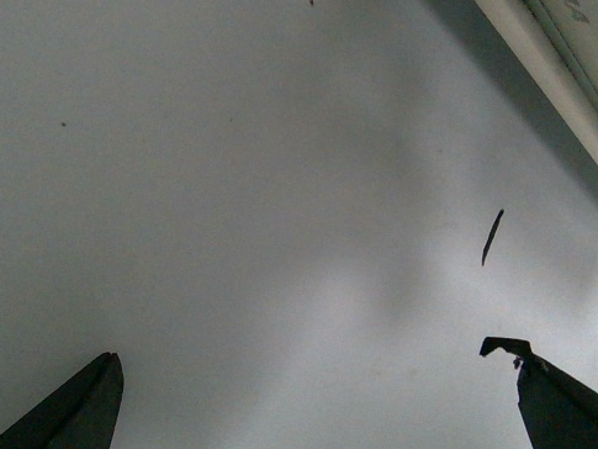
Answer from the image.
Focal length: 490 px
- Check: the surface at column 188, row 157 nearer than 2in to camera?
- No
- Tell me by how much the surface at column 498, row 138 is farther from the camera than the surface at column 358, row 411. Use inches. Tell me briefly.
- 1.5in farther.
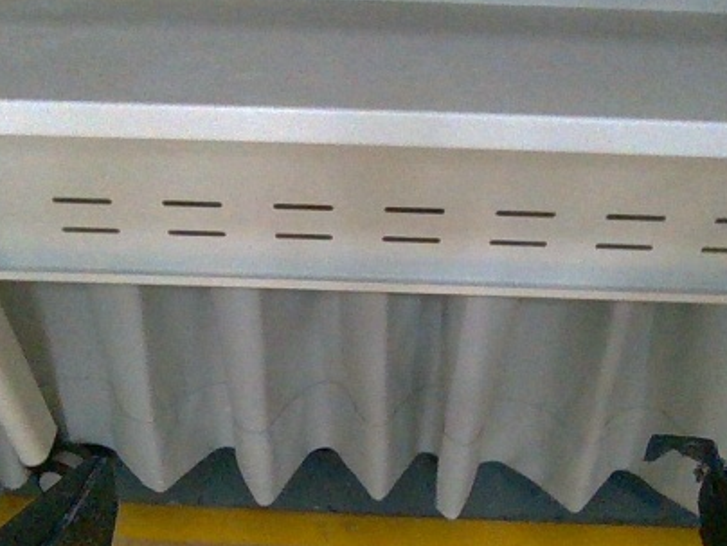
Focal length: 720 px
- Check: the surface at column 215, row 208 nearer than 38in to camera?
- Yes
